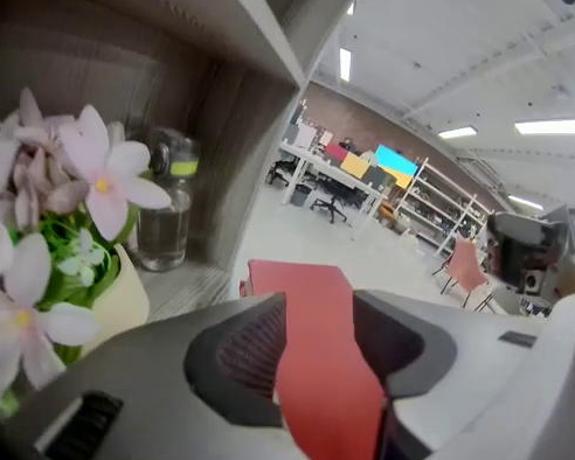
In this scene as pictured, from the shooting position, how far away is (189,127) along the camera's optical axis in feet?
0.673

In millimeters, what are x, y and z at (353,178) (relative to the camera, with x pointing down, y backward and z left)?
(-619, -1952, -789)

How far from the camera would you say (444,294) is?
7.026 ft

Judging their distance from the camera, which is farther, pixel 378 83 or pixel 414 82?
pixel 378 83

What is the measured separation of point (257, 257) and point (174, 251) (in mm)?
1173

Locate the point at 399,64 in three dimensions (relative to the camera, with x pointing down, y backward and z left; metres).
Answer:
(-2.650, -1.752, -1.748)

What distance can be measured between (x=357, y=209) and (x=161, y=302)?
3893 millimetres

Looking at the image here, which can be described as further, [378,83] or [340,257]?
[378,83]

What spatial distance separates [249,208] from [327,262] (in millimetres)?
1582

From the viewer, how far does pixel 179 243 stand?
0.724 feet

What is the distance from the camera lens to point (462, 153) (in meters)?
3.122

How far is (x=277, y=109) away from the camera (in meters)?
0.172

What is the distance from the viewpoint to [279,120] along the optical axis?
17.7cm

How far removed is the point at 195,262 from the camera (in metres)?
0.267

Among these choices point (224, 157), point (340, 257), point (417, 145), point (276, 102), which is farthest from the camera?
point (417, 145)

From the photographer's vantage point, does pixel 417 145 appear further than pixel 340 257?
Yes

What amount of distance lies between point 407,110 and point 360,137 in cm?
138.9

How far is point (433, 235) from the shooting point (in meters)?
4.384

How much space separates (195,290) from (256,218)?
63.10 inches

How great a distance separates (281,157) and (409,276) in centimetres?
267.2

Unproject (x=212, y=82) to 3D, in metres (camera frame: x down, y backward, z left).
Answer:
(-0.185, -0.174, 0.103)

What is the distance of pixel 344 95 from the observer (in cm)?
358.7

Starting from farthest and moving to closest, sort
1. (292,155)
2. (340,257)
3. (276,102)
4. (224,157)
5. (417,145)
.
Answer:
(417,145) → (292,155) → (340,257) → (224,157) → (276,102)
